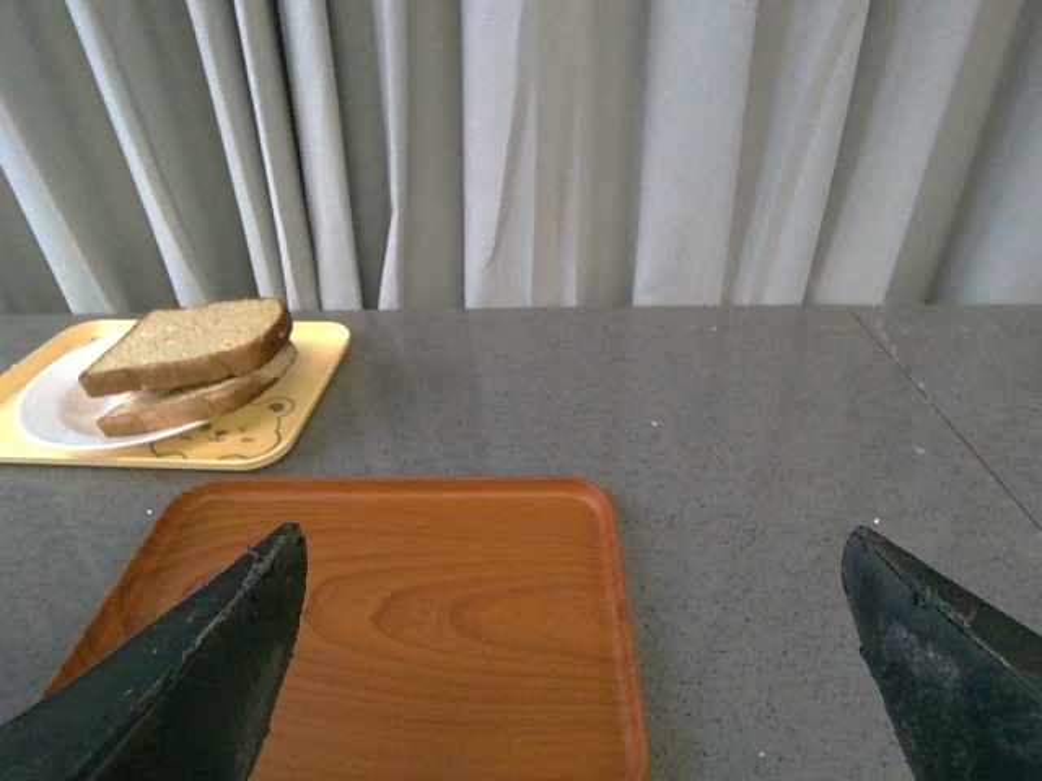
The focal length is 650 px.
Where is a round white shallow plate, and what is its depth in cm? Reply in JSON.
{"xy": [56, 414], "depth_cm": 55.2}
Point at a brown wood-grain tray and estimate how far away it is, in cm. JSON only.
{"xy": [464, 650], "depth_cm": 35.4}
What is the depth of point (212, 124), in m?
0.626
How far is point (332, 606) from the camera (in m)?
0.379
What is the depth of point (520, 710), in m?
0.325
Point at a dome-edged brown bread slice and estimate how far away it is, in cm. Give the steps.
Location: (175, 349)
Opposite edges: (99, 358), (291, 332)
Apparent span = sqrt((291 - 99)^2 + (358 - 332)^2) = 194 px
Physical span: about 14.8 cm
Distance = focal length * physical span / apparent span = 650 * 14.8 / 194 = 49.6 cm
